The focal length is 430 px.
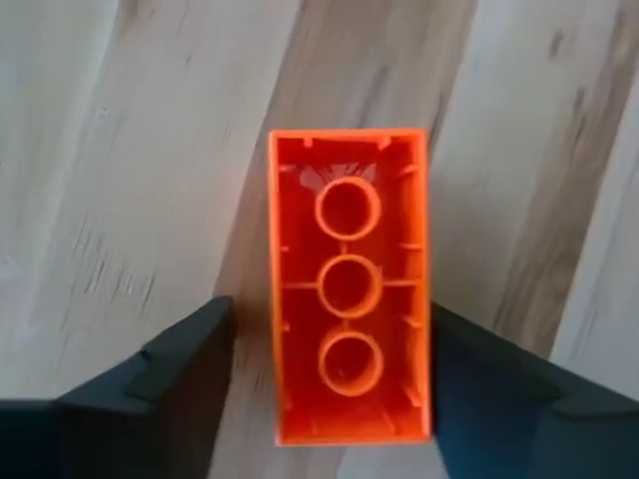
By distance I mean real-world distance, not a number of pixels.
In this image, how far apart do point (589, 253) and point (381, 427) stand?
0.231 ft

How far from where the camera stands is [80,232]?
0.342 ft

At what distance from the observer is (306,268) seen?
3.59 inches

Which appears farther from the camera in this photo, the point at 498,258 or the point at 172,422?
the point at 498,258

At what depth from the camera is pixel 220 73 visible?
0.350 feet

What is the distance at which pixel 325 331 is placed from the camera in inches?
3.59

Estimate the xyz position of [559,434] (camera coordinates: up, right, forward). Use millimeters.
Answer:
(-26, 31, 59)

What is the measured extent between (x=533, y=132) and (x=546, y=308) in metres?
0.045

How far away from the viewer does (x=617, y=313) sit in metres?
0.115

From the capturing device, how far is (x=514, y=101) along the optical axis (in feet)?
0.369

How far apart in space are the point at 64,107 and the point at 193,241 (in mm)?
47

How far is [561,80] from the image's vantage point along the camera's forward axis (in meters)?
0.113

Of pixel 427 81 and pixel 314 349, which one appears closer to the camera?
pixel 314 349

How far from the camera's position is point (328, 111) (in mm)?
109

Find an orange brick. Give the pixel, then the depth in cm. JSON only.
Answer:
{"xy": [349, 282], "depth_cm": 9.1}

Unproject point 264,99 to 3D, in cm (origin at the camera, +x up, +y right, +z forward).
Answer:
(3.5, -1.4, 10.8)

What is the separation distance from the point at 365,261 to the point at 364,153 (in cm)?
2.2

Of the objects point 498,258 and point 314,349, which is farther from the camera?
point 498,258
